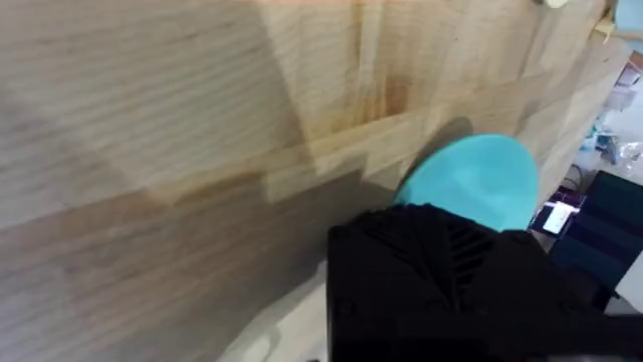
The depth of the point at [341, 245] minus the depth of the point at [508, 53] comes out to -84 mm.
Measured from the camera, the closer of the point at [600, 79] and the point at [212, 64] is the point at [212, 64].
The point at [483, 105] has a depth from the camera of 245 mm.
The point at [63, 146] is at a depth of 74 mm.
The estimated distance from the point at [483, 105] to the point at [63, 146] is 240 mm.
